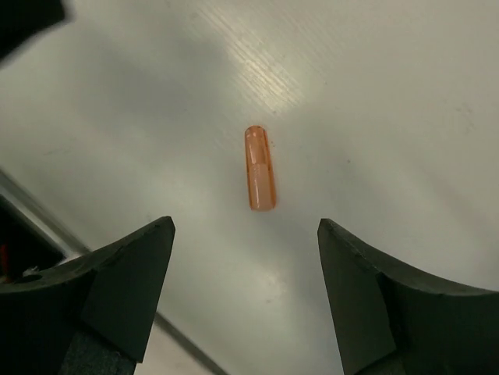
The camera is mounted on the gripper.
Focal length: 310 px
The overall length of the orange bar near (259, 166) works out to 8 cm.
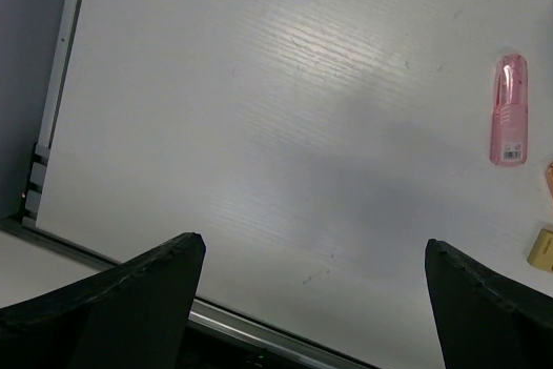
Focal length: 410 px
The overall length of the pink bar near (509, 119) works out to 8 cm.
